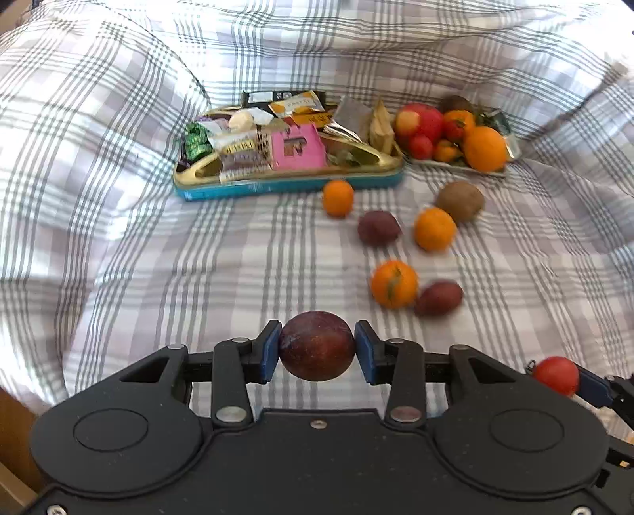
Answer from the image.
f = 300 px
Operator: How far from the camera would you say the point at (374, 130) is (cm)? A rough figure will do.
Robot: The camera is 35 cm from the point at (374, 130).
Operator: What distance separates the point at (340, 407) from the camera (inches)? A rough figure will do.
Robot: Approximately 8 in.
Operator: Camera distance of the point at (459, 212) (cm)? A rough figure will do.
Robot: Depth: 30 cm.
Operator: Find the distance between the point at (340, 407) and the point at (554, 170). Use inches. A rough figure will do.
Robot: Just about 18 in.
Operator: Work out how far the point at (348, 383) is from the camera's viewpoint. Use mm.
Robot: It's roughly 213 mm from the lens.
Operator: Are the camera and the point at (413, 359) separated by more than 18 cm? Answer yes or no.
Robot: no
